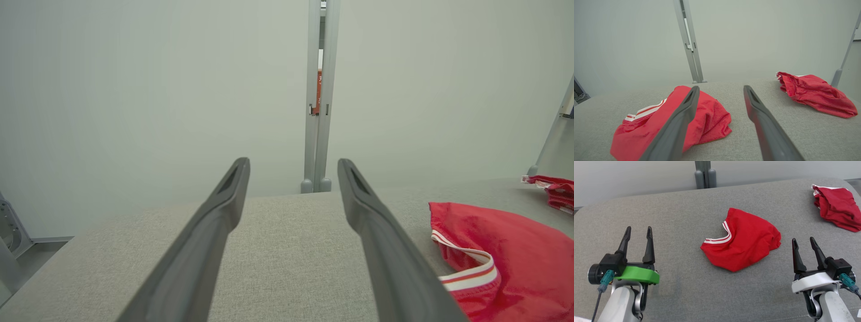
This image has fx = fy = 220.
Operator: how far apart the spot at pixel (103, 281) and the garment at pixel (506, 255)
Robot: approx 46.5 centimetres
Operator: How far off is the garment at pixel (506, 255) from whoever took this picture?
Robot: Maybe 21.4 centimetres.
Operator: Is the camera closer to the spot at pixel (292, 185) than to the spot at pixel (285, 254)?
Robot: nope
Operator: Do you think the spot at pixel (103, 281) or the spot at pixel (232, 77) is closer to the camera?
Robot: The spot at pixel (103, 281) is nearer.
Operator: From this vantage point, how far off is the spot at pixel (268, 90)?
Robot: Roughly 63.2 centimetres.
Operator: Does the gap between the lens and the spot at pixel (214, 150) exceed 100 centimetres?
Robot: nope
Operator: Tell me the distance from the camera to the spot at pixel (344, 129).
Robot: Roughly 71.2 centimetres from the viewpoint.
